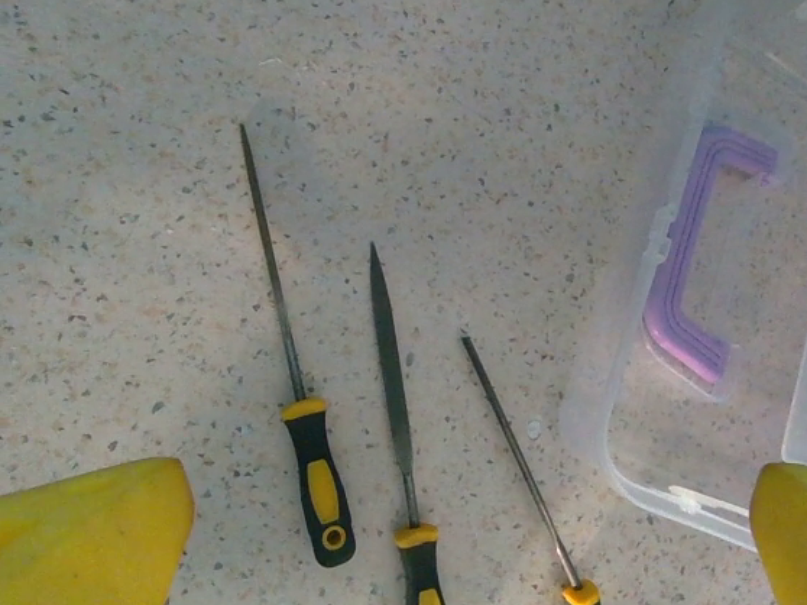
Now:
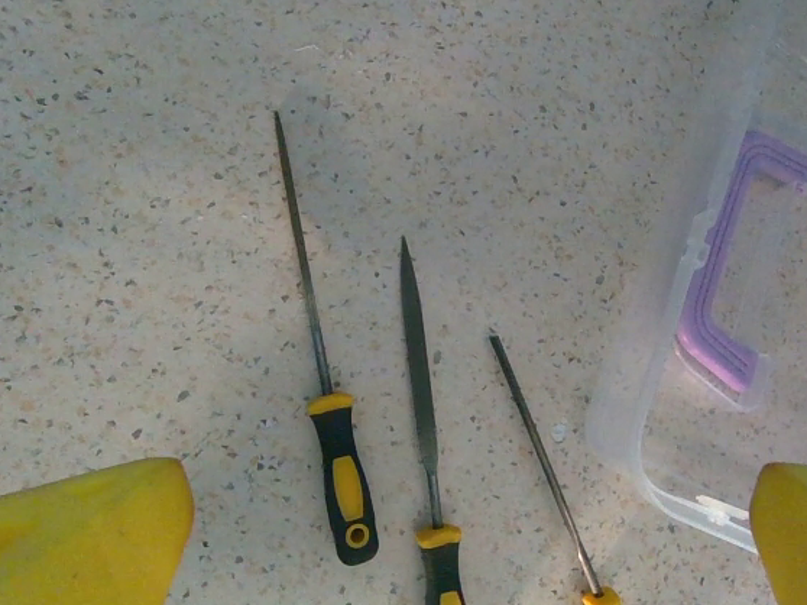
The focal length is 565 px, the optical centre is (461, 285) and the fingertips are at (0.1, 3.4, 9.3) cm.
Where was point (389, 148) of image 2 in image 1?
[356, 156]
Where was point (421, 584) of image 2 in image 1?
[401, 583]
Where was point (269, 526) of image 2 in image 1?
[247, 532]
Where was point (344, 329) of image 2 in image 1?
[316, 335]
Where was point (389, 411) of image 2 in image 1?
[364, 415]
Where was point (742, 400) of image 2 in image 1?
[716, 391]
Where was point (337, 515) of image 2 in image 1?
[313, 518]
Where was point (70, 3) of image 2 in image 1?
[33, 26]
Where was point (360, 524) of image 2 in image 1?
[336, 526]
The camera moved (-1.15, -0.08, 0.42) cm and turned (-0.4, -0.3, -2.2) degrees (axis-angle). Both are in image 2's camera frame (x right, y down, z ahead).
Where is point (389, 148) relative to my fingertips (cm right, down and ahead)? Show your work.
Same point in image 1: (356, 156)
Lens distortion: small
Without the rotation = (356, 156) rotated by (0.4, 0.3, 2.2) degrees = (364, 148)
Parallax in x = 364 − 389 = -25 px
Pixels from centre = 364 − 461 = -97 px
Depth = (focal length × move right − pixels from centre × move ahead) ÷ parallax = (565 × (-1.15) − (-97) × 0.42) ÷ (-25) = (-649.75 − (-40.74)) ÷ (-25) = -609.01 ÷ (-25) = 24.4 cm
Right of the camera = (x − centre x) × depth ÷ focal length = (389 − 461) × 24.4 ÷ 565 = -3.1 cm
Down from the camera = (y − centre y) × depth ÷ focal length = (148 − 285) × 24.4 ÷ 565 = -5.9 cm
Offset = (right, down, depth) − fingertips = (-3.1, -5.9, 24.4) − (0.1, 3.4, 9.3) = (-3.2, -9.3, 15.1) cm
If I closed now, would that point be between the fingertips? no
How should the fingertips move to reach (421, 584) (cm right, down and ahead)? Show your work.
Same point in image 1: (401, 583)
Lens distortion: small
Without the rotation = (401, 583) rotated by (0.4, 0.3, 2.2) degrees = (393, 575)
Parallax in x = 393 − 421 = -28 px
Pixels from centre = 393 − 461 = -68 px
Depth = (focal length × move right − pixels from centre × move ahead) ÷ parallax = (565 × (-1.15) − (-68) × 0.42) ÷ (-28) = (-649.75 − (-28.56)) ÷ (-28) = -621.19 ÷ (-28) = 22.2 cm
Right of the camera = (x − centre x) × depth ÷ focal length = (421 − 461) × 22.2 ÷ 565 = -1.6 cm
Down from the camera = (y − centre y) × depth ÷ focal length = (584 − 285) × 22.2 ÷ 565 = 11.7 cm
Offset = (right, down, depth) − fingertips = (-1.6, 11.7, 22.2) − (0.1, 3.4, 9.3) = (-1.7, 8.3, 12.9) cm
If I closed now, would that point be between the fingertips? no
